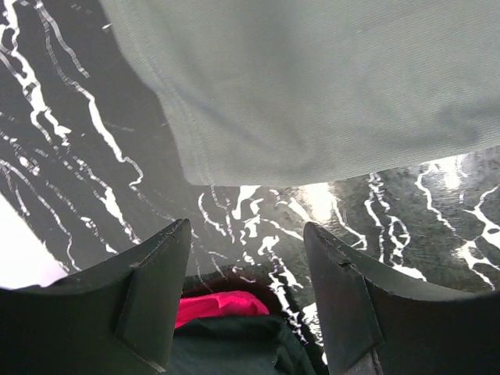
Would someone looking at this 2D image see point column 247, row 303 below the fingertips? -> Yes.
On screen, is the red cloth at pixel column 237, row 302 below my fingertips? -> Yes.
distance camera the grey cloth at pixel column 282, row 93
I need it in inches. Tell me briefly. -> Close to 7.3 inches.
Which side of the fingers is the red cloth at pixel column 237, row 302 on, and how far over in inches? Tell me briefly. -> About 0.4 inches to the left, I think.
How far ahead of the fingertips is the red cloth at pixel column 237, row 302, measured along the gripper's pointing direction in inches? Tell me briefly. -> Roughly 0.5 inches ahead of the tips.
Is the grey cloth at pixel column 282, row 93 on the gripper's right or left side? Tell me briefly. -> I'd say right.
